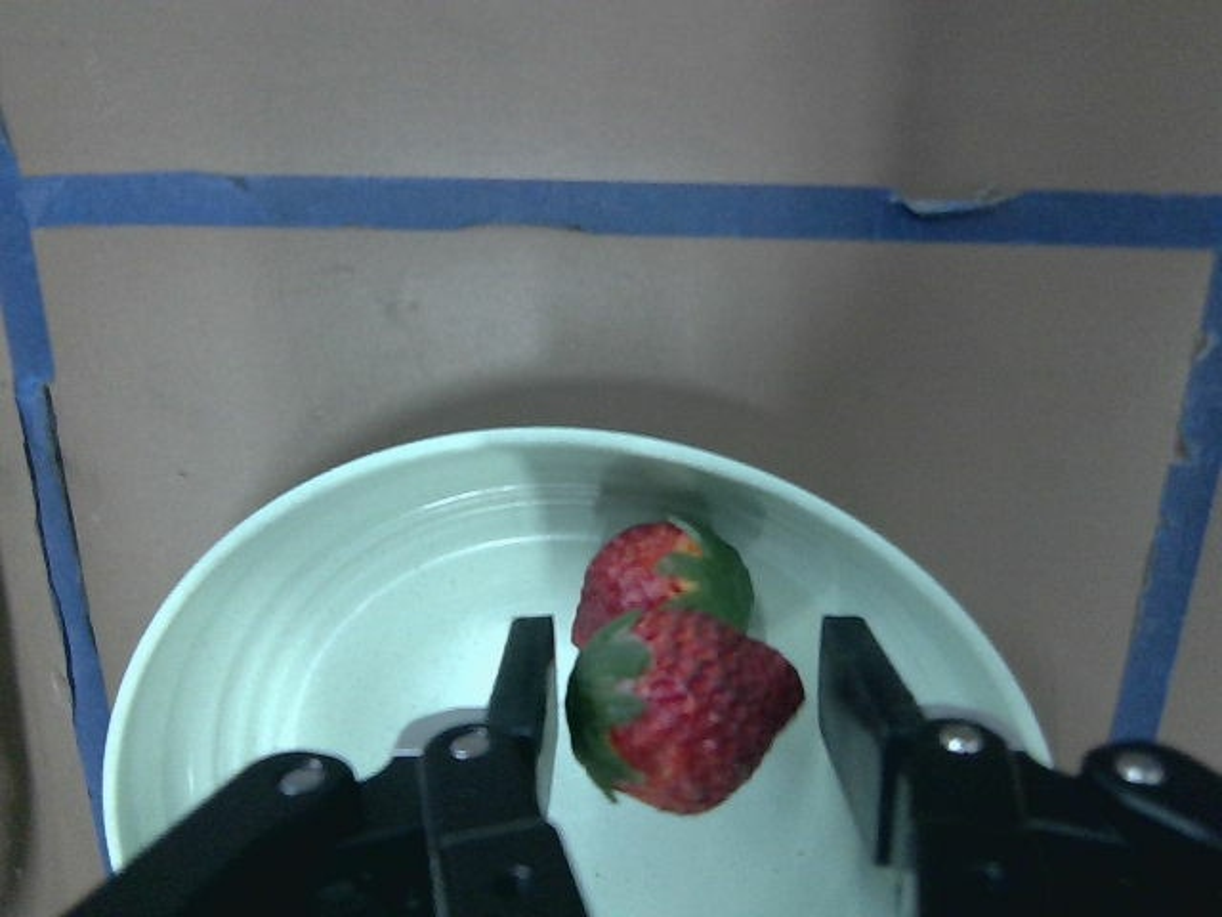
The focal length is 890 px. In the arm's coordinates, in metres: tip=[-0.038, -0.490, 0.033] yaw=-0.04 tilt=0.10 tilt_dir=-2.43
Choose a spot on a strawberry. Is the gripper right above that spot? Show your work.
Strawberry: pixel (676, 705)
Spot straight below the gripper: (690, 671)
Error right in the image ≈ -0.002 m
Error up in the image ≈ 0.006 m (measured in the arm's xy plane; from this camera angle, the point appears below the landing spot)
Image right, in the arm's axes = (cos(yaw), sin(yaw)) = (cos(-0.04), sin(-0.04)) = (0.999, -0.040)
Image up, in the arm's axes = (-sin(yaw), cos(yaw)) = (0.040, 0.999)
Move = error right · image right + error up · image up = -0.002 · (0.999, -0.040) + 0.006 · (0.040, 0.999) = (-0.002, 0.006) m
Target = tip + move = (-0.038, -0.490) + (-0.002, 0.006) = (-0.040, -0.484) m
Length of the move = √((-0.002)² + 0.006²) = 0.006 m
Lined up (within 0.02 m)? 0.006 < 0.02, so yes
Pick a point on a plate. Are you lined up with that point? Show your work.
Plate: pixel (354, 610)
Spot straight below the gripper: (690, 671)
Error right in the image ≈ -0.072 m
Error up in the image ≈ -0.001 m
Image right, in the arm's axes = (cos(yaw), sin(yaw)) = (cos(-0.04), sin(-0.04)) = (0.999, -0.040)
Image up, in the arm's axes = (-sin(yaw), cos(yaw)) = (0.040, 0.999)
Move = error right · image right + error up · image up = -0.072 · (0.999, -0.040) + (-0.001) · (0.040, 0.999) = (-0.072, 0.002) m
Target = tip + move = (-0.038, -0.490) + (-0.072, 0.002) = (-0.110, -0.488) m
Length of the move = √((-0.072)² + 0.002²) = 0.072 m
Lined up (within 0.02 m)? 0.072 ≥ 0.02, so no
